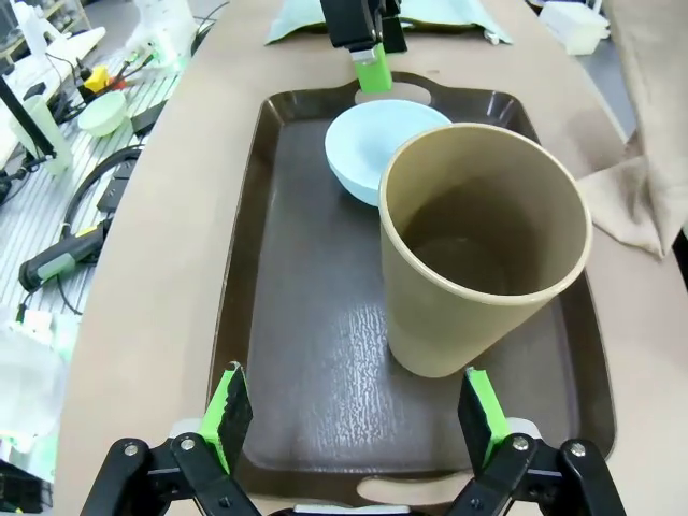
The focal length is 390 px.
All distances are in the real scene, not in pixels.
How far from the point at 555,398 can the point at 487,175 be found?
18.0cm

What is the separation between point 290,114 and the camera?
15.93 inches

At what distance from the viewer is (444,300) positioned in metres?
0.13

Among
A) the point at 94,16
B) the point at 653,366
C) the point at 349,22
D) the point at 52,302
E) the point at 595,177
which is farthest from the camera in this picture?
the point at 94,16

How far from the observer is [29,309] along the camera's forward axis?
0.47 meters

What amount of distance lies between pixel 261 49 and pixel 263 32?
2.42 inches

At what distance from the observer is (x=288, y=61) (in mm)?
475

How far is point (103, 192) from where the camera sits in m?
0.56

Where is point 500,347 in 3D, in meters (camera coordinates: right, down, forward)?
(0.113, 0.060, 0.273)

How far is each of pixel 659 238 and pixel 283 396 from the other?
383mm

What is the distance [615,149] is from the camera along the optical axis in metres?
0.37

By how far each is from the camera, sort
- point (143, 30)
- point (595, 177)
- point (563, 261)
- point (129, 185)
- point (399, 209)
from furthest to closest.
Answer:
point (143, 30) > point (129, 185) > point (595, 177) > point (399, 209) > point (563, 261)

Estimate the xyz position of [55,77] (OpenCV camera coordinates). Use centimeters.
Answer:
(-77.7, -50.2, 73.3)

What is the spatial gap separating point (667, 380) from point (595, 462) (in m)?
0.27

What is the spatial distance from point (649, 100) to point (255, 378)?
1.362 ft

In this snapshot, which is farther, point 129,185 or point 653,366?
point 129,185

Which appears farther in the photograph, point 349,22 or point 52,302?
point 52,302

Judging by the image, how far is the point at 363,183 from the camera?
0.940 ft

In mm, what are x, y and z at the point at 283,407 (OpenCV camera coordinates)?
(-46, 100, 262)

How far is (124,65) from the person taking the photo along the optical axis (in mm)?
696

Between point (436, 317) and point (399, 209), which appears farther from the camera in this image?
point (399, 209)

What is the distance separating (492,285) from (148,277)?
0.945 feet

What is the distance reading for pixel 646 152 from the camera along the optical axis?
28.1cm
